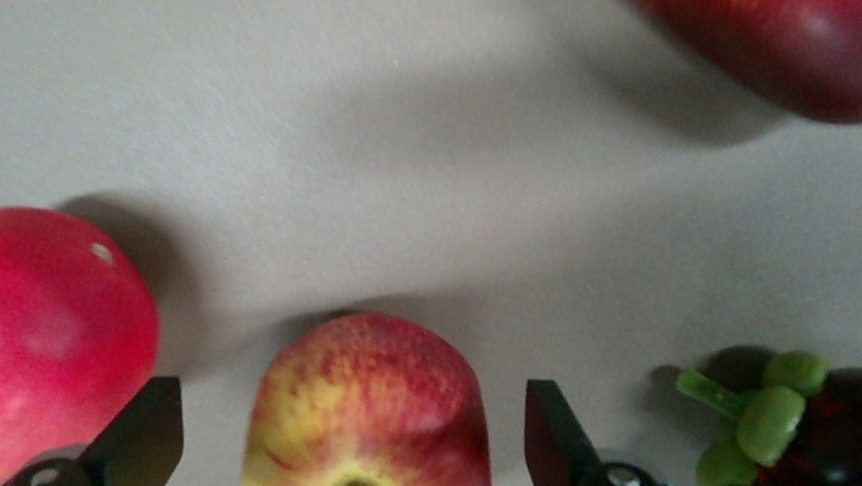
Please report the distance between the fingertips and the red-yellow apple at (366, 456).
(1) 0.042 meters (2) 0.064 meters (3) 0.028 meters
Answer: (3) 0.028 meters
